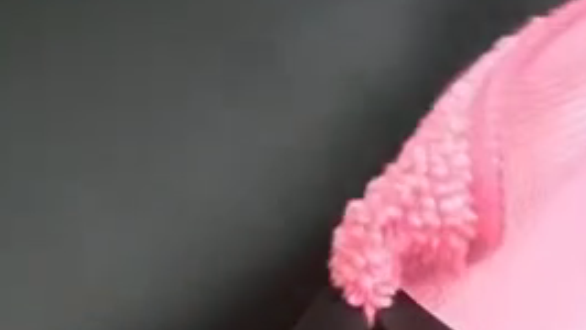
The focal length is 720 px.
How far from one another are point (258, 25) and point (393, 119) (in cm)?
6.9

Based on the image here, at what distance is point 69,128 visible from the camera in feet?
0.877

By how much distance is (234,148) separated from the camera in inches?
11.08

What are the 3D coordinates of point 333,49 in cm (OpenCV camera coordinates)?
(1.7, -4.9, 30.5)

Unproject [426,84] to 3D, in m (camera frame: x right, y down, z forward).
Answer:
(0.058, -0.035, 0.312)

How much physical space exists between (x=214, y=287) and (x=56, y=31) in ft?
0.377

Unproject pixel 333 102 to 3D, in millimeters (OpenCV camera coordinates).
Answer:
(17, -26, 299)

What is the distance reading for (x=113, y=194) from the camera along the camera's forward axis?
0.265m

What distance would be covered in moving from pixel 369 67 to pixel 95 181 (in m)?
0.124

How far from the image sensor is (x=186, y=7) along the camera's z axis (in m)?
0.293

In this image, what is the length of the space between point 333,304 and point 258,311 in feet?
0.574

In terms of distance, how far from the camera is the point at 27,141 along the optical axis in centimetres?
26.2

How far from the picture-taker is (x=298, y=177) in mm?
285

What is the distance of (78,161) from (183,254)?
52 millimetres

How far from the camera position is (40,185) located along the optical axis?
259 millimetres

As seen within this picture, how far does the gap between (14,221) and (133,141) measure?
52 millimetres

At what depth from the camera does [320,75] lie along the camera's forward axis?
0.986ft

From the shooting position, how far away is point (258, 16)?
30.1cm
